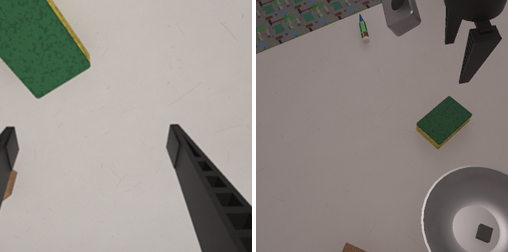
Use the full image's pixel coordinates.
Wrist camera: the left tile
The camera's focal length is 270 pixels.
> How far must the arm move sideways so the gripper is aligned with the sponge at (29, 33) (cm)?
Left 4.6 centimetres
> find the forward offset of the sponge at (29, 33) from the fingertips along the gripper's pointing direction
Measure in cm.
9.7 centimetres
